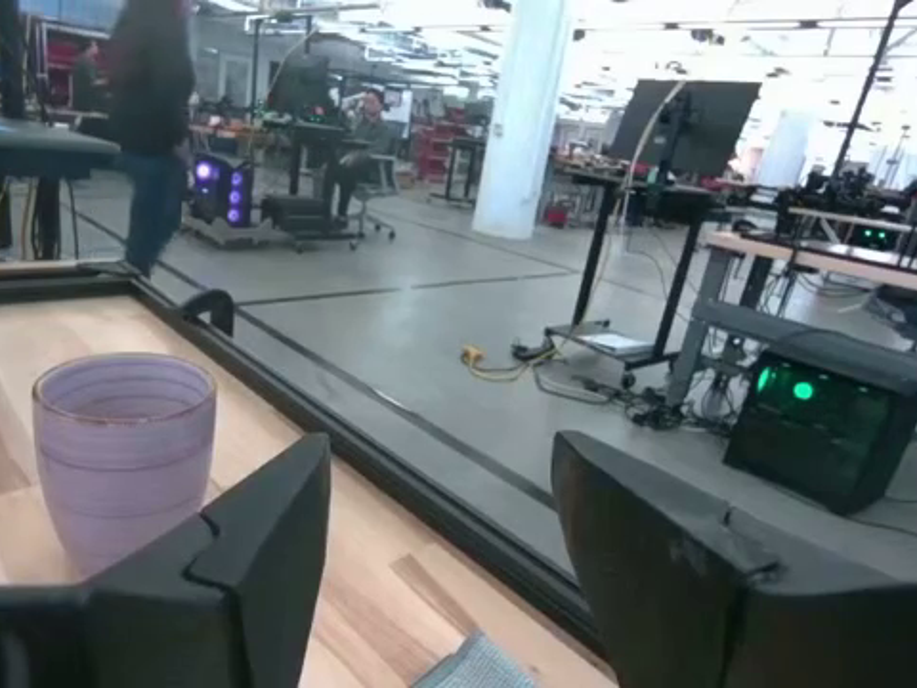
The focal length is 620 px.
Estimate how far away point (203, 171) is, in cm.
461.9
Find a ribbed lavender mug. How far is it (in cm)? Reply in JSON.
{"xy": [123, 404], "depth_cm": 34.6}
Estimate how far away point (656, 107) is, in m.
3.051
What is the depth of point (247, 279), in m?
4.021
